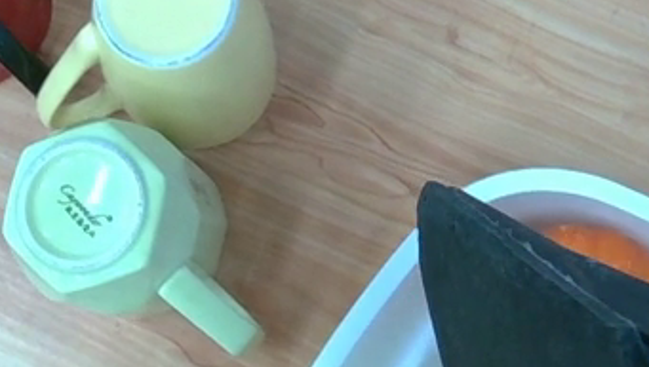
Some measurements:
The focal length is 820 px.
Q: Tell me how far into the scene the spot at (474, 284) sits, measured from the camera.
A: Maybe 5.0 inches.
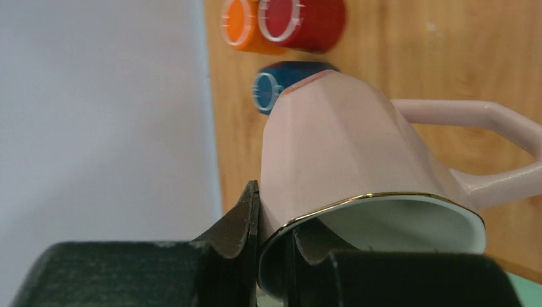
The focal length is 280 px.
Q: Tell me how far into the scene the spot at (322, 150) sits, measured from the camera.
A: Maybe 3.9 inches.
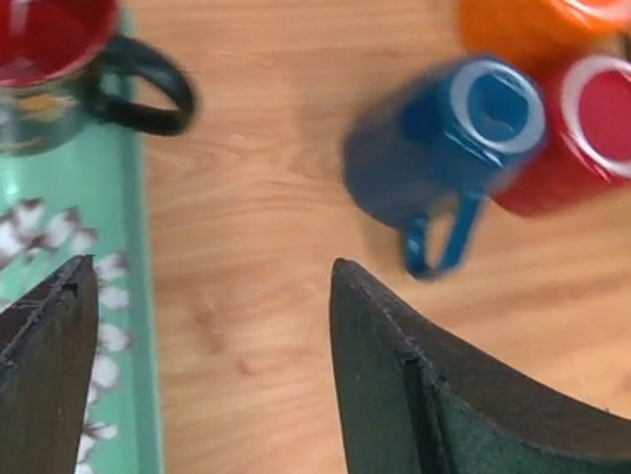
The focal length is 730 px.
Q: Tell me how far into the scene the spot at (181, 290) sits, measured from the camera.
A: Maybe 16.4 inches.
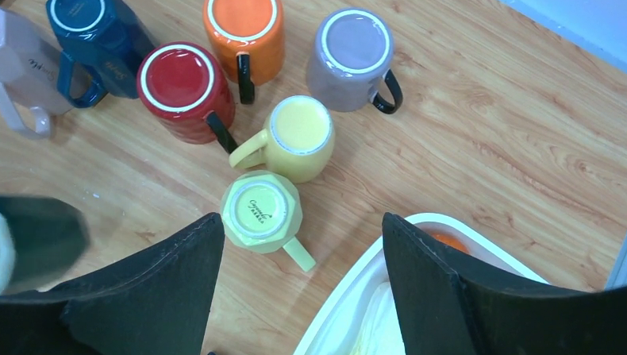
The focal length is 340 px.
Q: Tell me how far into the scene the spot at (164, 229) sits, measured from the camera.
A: Maybe 15.2 inches.
